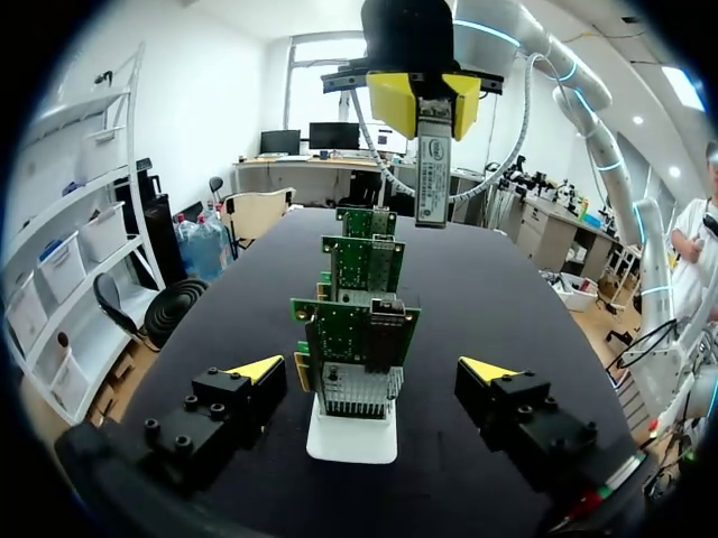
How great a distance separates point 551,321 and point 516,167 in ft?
7.126

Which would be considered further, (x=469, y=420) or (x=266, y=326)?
(x=266, y=326)

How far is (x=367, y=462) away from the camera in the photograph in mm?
156

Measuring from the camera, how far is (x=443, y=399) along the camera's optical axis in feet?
0.715

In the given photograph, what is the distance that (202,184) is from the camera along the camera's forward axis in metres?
1.870

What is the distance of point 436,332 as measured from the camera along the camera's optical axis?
306 millimetres

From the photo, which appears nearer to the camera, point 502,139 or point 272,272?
point 272,272

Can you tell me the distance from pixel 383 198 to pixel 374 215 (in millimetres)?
2143

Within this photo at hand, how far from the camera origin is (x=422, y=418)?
0.199 metres

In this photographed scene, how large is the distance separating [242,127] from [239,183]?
2.450 ft

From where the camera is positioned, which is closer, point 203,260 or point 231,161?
point 203,260

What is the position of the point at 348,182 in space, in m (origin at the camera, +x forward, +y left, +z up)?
(2.879, 0.278, 1.189)

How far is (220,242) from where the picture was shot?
151.8cm

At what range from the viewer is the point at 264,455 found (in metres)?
0.148

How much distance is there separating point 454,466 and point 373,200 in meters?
2.419

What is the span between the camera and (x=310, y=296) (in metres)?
0.347

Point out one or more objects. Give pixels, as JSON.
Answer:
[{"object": "held module", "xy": [433, 181]}]

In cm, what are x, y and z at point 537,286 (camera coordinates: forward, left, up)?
(42.8, -37.3, -2.7)
